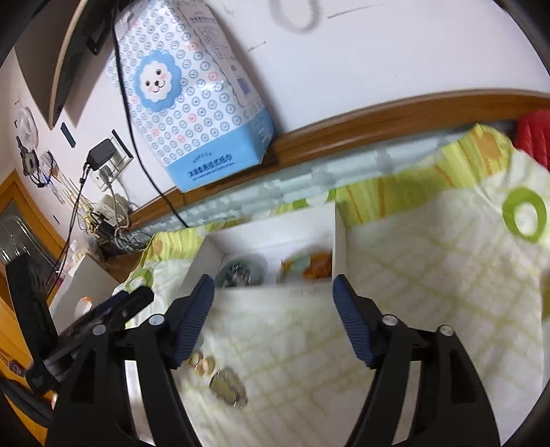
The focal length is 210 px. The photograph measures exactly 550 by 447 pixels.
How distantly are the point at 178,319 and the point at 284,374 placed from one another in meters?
0.12

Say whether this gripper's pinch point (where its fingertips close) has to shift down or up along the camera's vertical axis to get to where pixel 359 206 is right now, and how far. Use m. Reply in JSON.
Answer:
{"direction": "up", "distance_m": 0.060}

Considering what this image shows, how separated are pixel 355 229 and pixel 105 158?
49.8 centimetres

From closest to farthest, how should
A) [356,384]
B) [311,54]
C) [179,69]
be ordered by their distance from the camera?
[356,384] → [179,69] → [311,54]

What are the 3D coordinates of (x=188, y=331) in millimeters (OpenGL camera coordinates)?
(-33, -42, -72)

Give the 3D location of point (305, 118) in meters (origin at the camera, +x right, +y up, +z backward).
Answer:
(0.044, 0.144, -0.256)

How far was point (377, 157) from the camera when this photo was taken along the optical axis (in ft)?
0.82

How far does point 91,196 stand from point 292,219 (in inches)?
29.10

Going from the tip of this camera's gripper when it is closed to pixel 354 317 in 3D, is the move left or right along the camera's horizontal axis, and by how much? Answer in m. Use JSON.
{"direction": "right", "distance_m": 0.034}

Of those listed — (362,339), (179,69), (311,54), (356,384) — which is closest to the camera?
(362,339)

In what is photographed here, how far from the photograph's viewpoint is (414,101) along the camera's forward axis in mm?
167

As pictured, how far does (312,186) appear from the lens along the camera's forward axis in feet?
1.04

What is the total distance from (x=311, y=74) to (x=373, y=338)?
0.27 meters

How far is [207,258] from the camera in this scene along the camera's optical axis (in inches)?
11.01

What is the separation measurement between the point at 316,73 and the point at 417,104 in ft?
0.42

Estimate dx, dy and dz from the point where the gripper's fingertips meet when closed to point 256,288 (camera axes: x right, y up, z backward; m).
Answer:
(-0.015, -0.018, -0.047)

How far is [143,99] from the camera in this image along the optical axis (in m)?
0.19

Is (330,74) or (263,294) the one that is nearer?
(263,294)

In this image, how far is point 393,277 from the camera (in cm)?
16.3

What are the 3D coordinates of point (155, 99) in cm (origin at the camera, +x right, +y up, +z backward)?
(-13.9, 14.9, -18.9)

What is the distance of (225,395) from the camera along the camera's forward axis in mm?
148

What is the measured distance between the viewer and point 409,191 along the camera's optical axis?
0.21m

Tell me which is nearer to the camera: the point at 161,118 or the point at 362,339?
the point at 362,339

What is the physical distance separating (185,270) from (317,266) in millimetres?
233

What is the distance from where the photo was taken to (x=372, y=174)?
26.6 cm

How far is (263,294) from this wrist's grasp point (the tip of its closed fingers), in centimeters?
5.6

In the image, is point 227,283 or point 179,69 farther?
point 227,283
